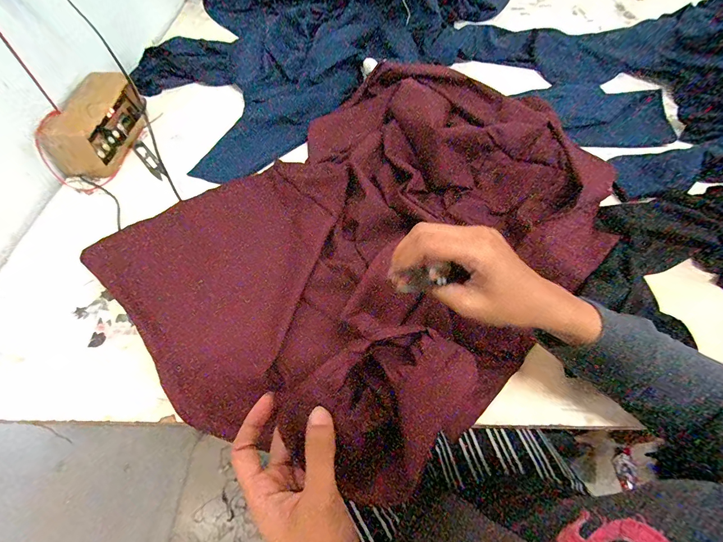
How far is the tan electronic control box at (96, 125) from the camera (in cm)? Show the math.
Edges: (133, 88), (56, 168)
Actual size ≈ 18.8 cm
Apparent size = √((133 − 56)² + (168 − 88)²) = 111 px
Focal length ≈ 350 px
Depth = focal length × actual size / apparent size = 350 × 18.8 / 111 = 59.3 cm
